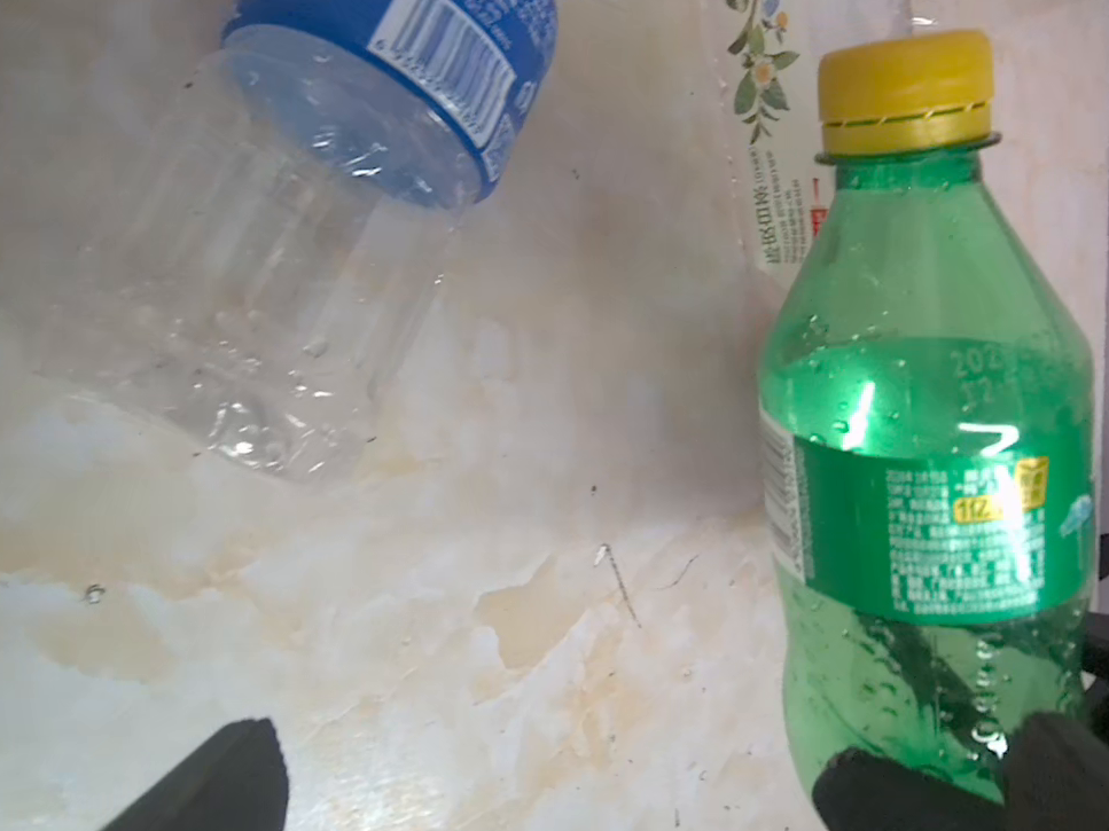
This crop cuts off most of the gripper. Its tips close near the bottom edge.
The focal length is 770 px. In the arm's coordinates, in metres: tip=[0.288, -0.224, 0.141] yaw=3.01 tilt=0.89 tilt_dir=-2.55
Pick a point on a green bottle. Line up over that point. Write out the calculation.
Green bottle: at (929, 362)
Where the gripper would land: (267, 579)
Gap right in the picture ≈ 0.064 m
Gap up in the picture ≈ 0.048 m
Picture right, in the arm's axes = (cos(yaw), sin(yaw)) = (cos(3.01), sin(3.01)) = (-0.991, 0.131)
Picture up, in the arm's axes = (-sin(yaw), cos(yaw)) = (-0.131, -0.991)
Move = gap right × picture right + gap up × picture up = 0.064 × (-0.991, 0.131) + 0.048 × (-0.131, -0.991) = (-0.070, -0.039) m
New position = tip + move = (0.288, -0.224) + (-0.070, -0.039) = (0.218, -0.263) m
Length of the move = √((-0.070)² + (-0.039)²) = 0.080 m
Lined up before moving (within 0.02 m)? 0.080 ≥ 0.02, so no
